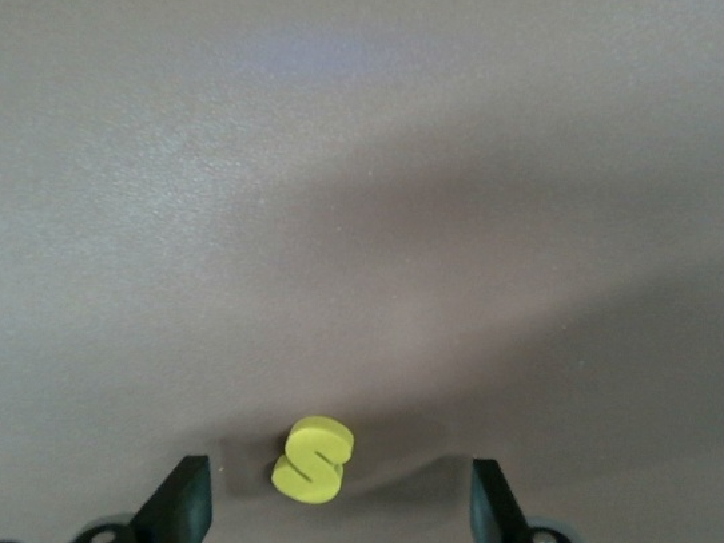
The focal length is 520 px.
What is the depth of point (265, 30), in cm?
13.5
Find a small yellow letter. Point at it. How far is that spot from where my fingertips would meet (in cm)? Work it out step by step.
Where the fingertips would meet: at (344, 476), depth ≈ 16.4 cm
Small yellow letter: at (309, 474), depth ≈ 15.0 cm
Ahead = object depth − fingertip depth = 15.0 − 16.4 = -1.4 cm
Right of the fingertips ≈ -0.9 cm
Down from the fingertips ≈ -0.6 cm
Straight-line distance = √(ahead² + right² + down²) = √((-1.4)² + (-0.9)² + (-0.6)²) = 1.8 cm
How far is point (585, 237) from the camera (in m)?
0.143
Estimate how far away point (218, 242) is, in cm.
14.6
